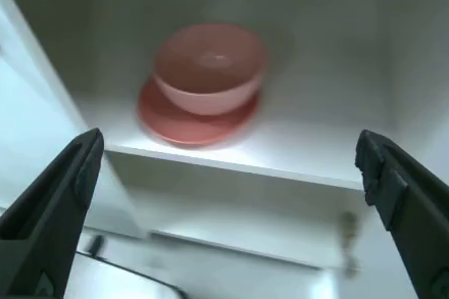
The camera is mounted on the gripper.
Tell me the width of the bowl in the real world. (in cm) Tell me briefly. About 13.4 cm across.
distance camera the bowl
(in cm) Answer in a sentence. It's roughly 45.2 cm from the lens.
